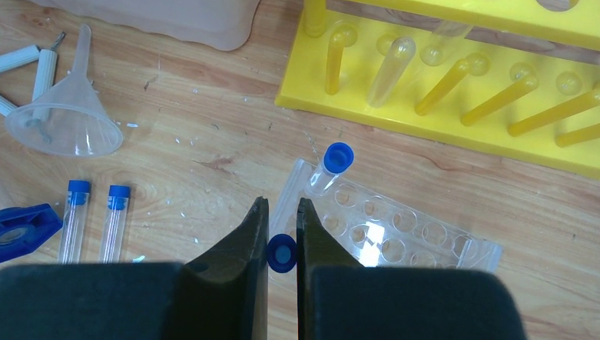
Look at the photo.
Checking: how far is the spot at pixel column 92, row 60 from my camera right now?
approximately 0.258 m
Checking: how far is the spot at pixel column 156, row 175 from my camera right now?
approximately 0.243 m
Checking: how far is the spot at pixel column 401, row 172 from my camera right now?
approximately 0.236 m
